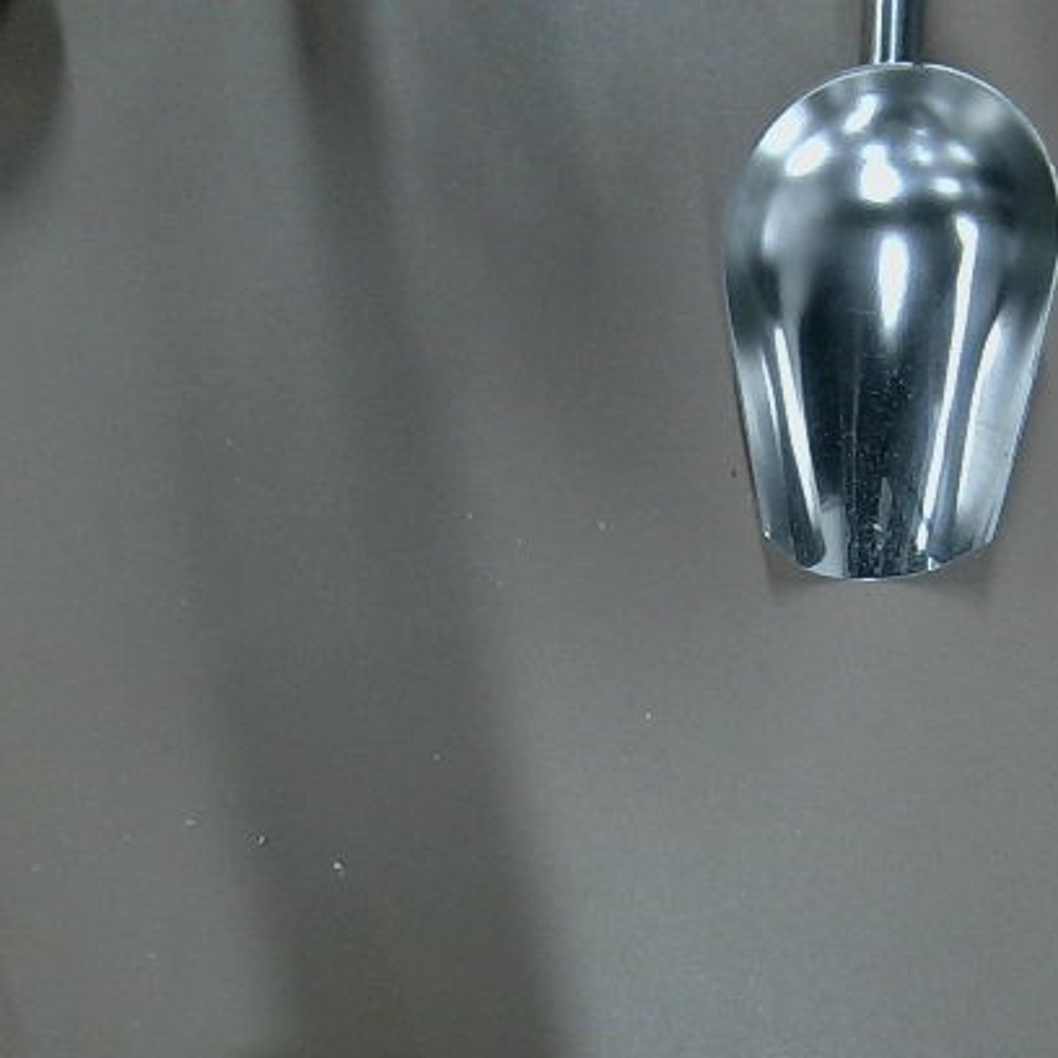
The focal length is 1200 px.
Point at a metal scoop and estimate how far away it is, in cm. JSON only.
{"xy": [901, 312], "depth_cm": 35.1}
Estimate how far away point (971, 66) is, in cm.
37.4
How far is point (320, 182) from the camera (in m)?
0.387
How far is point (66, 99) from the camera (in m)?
0.391
